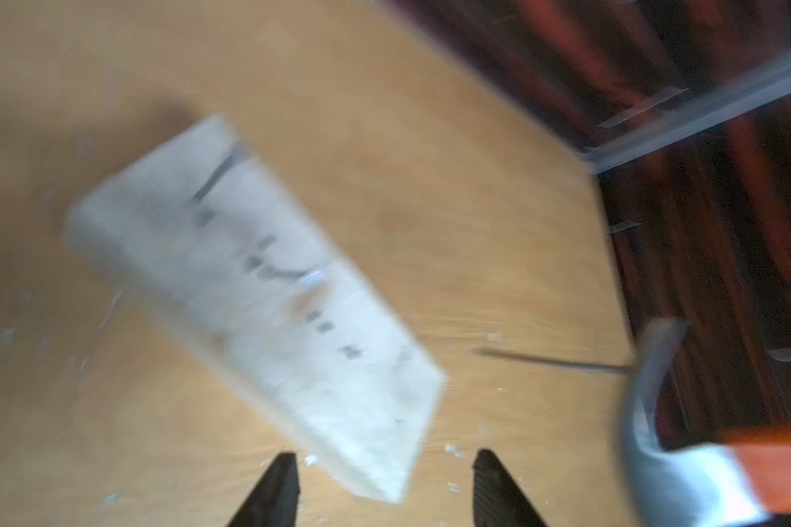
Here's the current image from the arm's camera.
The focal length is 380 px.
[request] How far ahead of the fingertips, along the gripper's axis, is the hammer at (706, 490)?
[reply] Around 22 millimeters
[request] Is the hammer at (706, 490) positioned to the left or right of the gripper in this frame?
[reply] Right
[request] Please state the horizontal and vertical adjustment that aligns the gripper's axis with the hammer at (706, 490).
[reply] 118 millimeters to the right and 44 millimeters down
